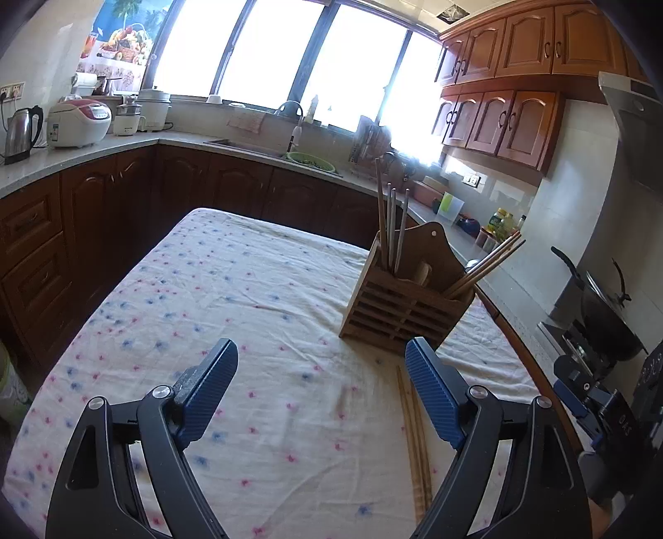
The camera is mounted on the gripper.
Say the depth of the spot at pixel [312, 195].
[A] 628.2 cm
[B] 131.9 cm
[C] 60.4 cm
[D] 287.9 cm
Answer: B
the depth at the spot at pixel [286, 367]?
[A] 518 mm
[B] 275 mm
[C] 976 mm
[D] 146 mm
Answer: B
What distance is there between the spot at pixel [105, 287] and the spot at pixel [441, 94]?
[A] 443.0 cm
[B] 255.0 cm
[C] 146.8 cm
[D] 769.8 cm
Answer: B
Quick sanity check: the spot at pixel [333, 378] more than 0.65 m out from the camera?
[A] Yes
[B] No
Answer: B
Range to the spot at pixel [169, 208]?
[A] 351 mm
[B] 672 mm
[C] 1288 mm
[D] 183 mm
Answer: C
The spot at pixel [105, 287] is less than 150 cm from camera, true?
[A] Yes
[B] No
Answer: A
